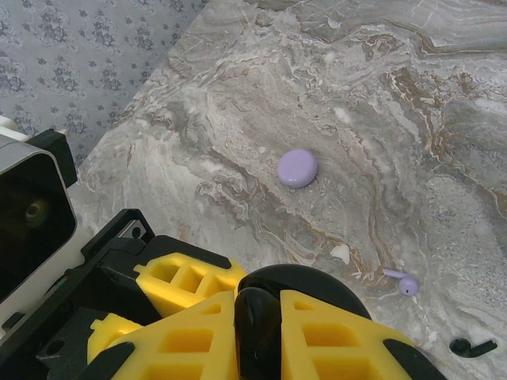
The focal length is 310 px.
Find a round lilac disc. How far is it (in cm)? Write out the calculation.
Position in the image: (298, 162)
Opposite edges: (278, 168), (317, 168)
Span in the image = 317 - 278 = 39 px
Real span ≈ 4.7 cm
Distance = focal length × real span / span in the image = 310 × 4.7 / 39 = 37.4 cm
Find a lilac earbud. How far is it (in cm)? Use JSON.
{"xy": [409, 285], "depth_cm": 27.4}
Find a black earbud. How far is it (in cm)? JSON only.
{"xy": [460, 346], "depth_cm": 24.2}
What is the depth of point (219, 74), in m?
0.54
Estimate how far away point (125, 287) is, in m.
0.13
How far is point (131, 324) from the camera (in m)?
0.11
